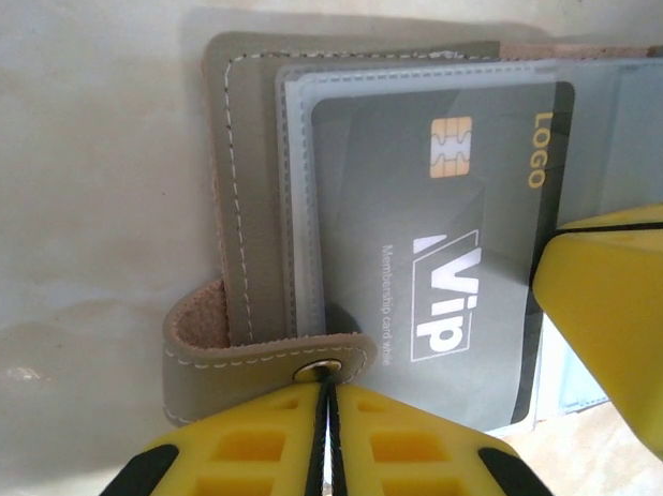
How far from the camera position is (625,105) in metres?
0.096

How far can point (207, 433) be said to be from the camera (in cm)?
6.7

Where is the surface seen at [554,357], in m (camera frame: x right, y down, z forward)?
(0.059, 0.029, 0.111)

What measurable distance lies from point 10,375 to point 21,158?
0.039 m

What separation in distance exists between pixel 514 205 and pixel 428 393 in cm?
4.8

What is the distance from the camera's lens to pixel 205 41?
0.071 meters

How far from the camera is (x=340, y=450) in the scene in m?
0.065

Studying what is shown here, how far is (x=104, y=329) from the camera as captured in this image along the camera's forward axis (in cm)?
7.8

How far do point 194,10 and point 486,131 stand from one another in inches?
2.24

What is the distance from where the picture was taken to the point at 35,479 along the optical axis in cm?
8.1

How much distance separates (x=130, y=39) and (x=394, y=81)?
4.4cm

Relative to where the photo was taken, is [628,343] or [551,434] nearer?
[628,343]

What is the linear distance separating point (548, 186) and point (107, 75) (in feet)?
0.289

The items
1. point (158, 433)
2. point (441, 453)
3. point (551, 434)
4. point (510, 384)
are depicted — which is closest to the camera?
point (441, 453)

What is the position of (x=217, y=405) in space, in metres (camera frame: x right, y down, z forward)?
(-0.021, 0.029, 0.077)

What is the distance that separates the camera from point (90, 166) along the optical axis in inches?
2.74

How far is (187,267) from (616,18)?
11.3 centimetres

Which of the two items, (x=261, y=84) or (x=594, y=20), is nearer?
(x=261, y=84)

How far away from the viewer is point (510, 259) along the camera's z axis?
0.095 meters

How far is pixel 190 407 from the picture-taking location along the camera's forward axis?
0.249 feet

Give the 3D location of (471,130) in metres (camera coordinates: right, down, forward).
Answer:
(0.027, -0.023, 0.081)

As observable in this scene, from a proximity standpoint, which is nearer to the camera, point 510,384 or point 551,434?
point 510,384

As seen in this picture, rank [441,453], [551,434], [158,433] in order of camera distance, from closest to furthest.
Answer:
1. [441,453]
2. [158,433]
3. [551,434]
